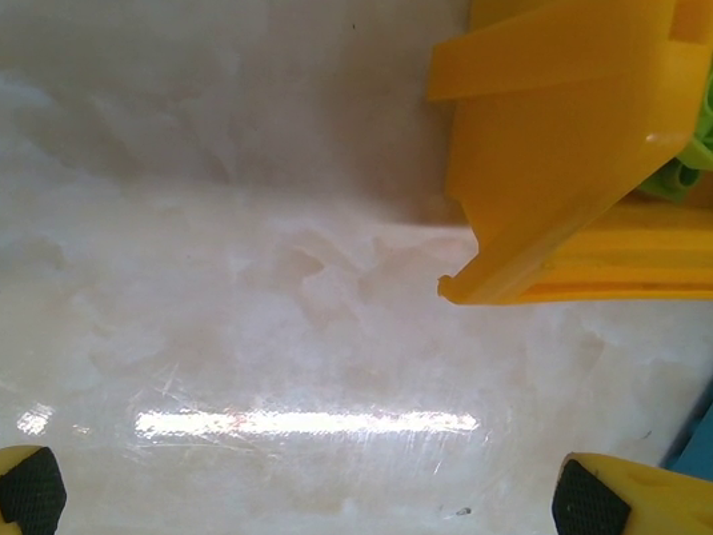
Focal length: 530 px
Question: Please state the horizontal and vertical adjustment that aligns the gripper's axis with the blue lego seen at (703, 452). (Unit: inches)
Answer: 5.8 in right; 2.7 in down

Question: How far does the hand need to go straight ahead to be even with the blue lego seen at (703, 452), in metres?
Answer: 0.076 m

